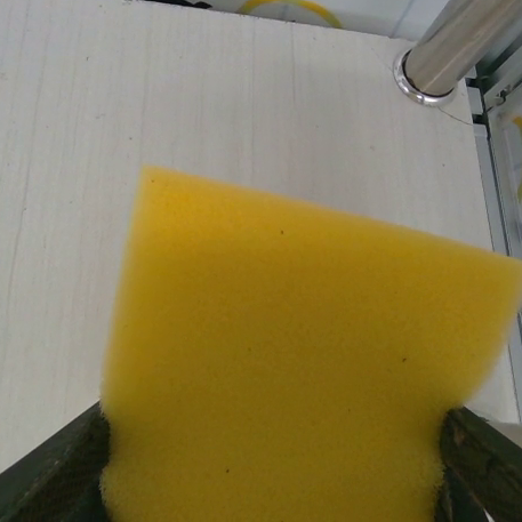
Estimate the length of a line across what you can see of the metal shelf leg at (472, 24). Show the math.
True span ~ 2.3 cm
Edge pixels: (448, 2), (492, 43)
Apparent span = sqrt((492 - 448)**2 + (43 - 2)**2) = 60 px
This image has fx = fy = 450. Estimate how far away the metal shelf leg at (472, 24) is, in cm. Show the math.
Depth = focal length * true span / apparent span = 450 * 2.3 / 60 = 17.2 cm
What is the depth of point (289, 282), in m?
0.076
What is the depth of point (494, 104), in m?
0.336
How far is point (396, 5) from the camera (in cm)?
23.8
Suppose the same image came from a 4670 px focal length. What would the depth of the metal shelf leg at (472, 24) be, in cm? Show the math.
Depth = focal length * true span / apparent span = 4670 * 2.3 / 60 = 179.0 cm
